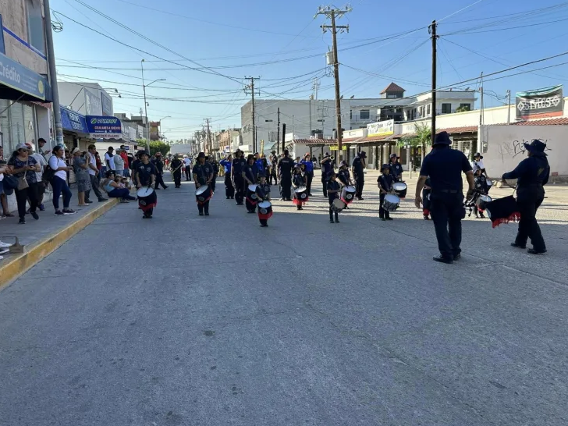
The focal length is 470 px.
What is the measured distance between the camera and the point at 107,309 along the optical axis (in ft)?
16.0

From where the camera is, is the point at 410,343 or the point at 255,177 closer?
the point at 410,343

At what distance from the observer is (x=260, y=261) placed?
6883 mm

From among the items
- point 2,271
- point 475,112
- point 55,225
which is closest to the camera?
point 2,271

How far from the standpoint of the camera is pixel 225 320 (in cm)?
448

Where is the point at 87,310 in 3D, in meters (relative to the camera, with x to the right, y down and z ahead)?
(-2.05, 1.01, 4.87)

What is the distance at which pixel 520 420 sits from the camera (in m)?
2.80

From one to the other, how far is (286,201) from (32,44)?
11.1 meters

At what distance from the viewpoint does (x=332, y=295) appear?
5.20 m

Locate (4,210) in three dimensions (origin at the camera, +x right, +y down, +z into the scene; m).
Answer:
(-6.38, -0.06, 10.62)

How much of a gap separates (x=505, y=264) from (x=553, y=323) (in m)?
2.27

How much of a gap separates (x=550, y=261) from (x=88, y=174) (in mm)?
11523

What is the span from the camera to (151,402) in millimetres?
3026

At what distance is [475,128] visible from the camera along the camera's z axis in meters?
29.0

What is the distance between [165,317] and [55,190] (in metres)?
7.89

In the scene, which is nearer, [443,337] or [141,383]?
[141,383]

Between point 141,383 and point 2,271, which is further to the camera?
point 2,271

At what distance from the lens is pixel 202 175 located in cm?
1233

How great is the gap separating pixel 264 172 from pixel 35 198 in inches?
211

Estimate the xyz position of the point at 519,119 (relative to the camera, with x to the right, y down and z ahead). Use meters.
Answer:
(13.62, -5.40, 26.88)

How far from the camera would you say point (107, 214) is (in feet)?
42.6

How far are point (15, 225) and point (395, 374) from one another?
8.83 m

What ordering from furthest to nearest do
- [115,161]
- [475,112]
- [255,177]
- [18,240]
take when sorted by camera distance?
[475,112], [115,161], [255,177], [18,240]
